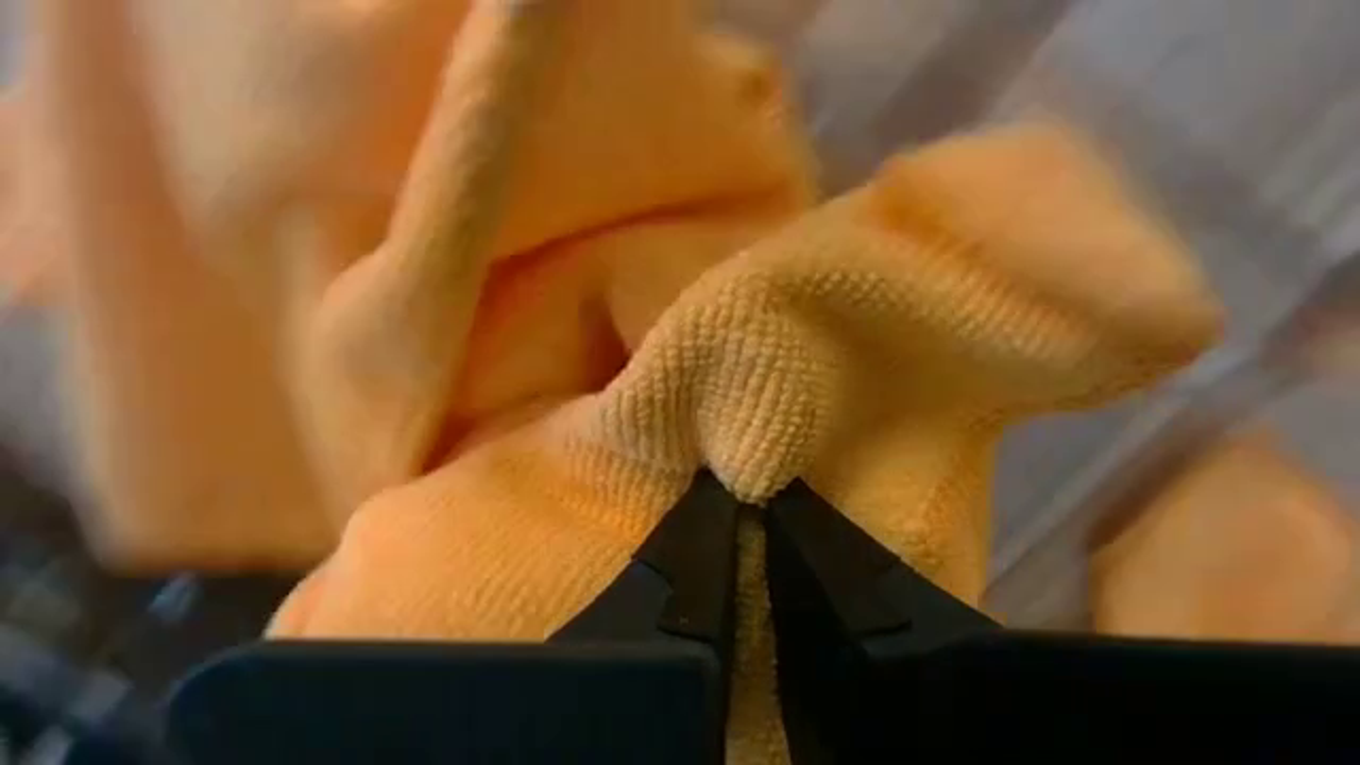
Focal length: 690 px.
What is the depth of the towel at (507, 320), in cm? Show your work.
True span ≈ 18.1 cm
Edges: (66, 320), (1218, 320)
Span in the image = 1218 − 66 = 1152 px
Depth = focal length × true span / span in the image = 690 × 18.1 / 1152 = 10.8 cm
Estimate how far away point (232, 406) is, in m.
0.129
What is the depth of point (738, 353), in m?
0.093
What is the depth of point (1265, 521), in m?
0.174
